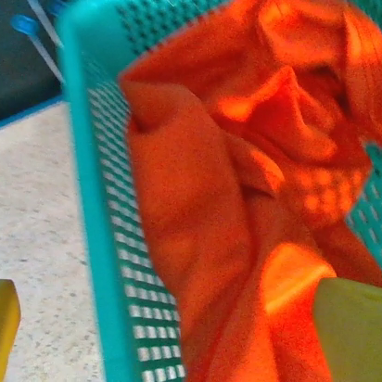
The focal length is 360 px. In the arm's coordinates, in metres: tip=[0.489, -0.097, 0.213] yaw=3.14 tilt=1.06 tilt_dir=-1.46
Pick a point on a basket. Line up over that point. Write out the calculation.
Basket: pixel (105, 178)
Where the gripper would land: (203, 341)
Error right in the image ~ -0.054 m
Error up in the image ~ 0.093 m
Image right, in the arm's axes = (cos(yaw), sin(yaw)) = (cos(3.14), sin(3.14)) = (-1.000, 0.002)
Image up, in the arm's axes = (-sin(yaw), cos(yaw)) = (-0.002, -1.000)
Move = error right * image right + error up * image up = -0.054 * (-1.000, 0.002) + 0.093 * (-0.002, -1.000) = (0.054, -0.093) m
Target = tip + move = (0.489, -0.097) + (0.054, -0.093) = (0.543, -0.190) m
Distance to move = sqrt(0.054**2 + (-0.093)**2) = 0.108 m
Already lined up (within 0.02 m)? 0.108 >= 0.02, so no
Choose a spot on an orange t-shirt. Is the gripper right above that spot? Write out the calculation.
Orange t-shirt: pixel (233, 169)
Where the gripper would land: (203, 341)
Error right in the image ~ 0.024 m
Error up in the image ~ 0.089 m
Image right, in the arm's axes = (cos(yaw), sin(yaw)) = (cos(3.14), sin(3.14)) = (-1.000, 0.002)
Image up, in the arm's axes = (-sin(yaw), cos(yaw)) = (-0.002, -1.000)
Move = error right * image right + error up * image up = 0.024 * (-1.000, 0.002) + 0.089 * (-0.002, -1.000) = (-0.024, -0.089) m
Target = tip + move = (0.489, -0.097) + (-0.024, -0.089) = (0.465, -0.186) m
Distance to move = sqrt((-0.024)**2 + (-0.089)**2) = 0.092 m
Lined up (within 0.02 m)? 0.092 >= 0.02, so no
